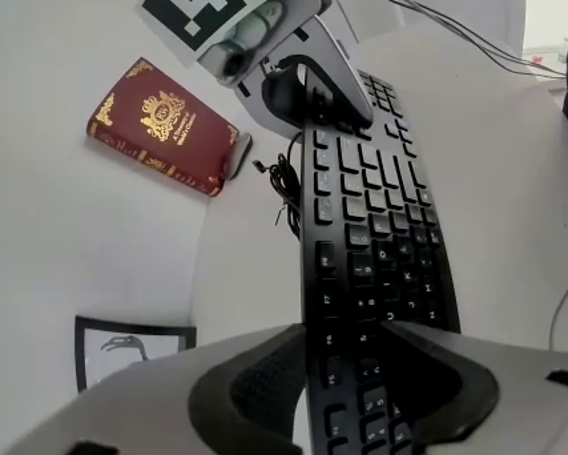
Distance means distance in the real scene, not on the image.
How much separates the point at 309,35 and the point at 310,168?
10.1 centimetres

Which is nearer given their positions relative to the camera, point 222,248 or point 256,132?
point 222,248

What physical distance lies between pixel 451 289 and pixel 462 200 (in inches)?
3.32

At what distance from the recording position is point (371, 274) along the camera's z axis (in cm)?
10.3

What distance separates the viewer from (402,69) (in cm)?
20.9

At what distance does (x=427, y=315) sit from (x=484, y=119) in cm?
20.7

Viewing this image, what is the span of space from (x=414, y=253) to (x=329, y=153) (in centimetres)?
9.0

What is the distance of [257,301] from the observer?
0.862 ft

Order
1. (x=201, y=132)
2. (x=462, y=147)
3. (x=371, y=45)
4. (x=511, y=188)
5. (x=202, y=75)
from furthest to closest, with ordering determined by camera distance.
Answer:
1. (x=202, y=75)
2. (x=201, y=132)
3. (x=371, y=45)
4. (x=462, y=147)
5. (x=511, y=188)

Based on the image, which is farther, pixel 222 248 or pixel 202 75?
pixel 202 75

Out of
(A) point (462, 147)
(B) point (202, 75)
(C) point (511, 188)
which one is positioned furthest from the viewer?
(B) point (202, 75)

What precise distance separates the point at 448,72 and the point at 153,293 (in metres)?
0.57

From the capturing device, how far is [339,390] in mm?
86

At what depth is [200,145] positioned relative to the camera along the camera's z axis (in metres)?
0.39

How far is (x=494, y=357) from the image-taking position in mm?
33

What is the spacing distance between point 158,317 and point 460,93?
0.56 m

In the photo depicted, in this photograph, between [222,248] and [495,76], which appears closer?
[495,76]

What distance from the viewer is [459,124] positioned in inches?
5.64

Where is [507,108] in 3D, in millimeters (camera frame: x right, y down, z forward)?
(224, -128, 106)

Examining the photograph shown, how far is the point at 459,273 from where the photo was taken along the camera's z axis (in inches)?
4.74

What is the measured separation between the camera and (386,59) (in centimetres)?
23.6

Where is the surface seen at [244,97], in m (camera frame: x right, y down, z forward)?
(-0.040, -0.114, 0.164)

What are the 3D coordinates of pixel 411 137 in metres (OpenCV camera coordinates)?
(0.120, -0.089, 0.157)
